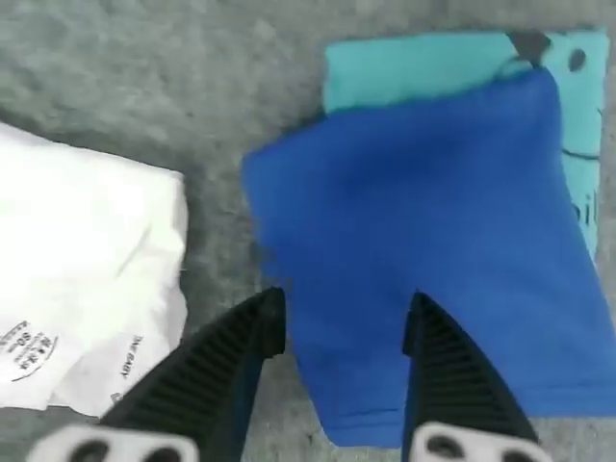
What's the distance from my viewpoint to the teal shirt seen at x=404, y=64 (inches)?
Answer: Approximately 7.9 in
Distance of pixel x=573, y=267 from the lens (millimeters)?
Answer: Approximately 204 mm
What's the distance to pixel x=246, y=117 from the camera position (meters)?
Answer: Approximately 0.216 m
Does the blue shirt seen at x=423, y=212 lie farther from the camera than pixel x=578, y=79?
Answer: No
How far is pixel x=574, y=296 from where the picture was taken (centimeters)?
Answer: Approximately 20.2 cm
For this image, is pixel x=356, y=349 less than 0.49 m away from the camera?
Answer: Yes
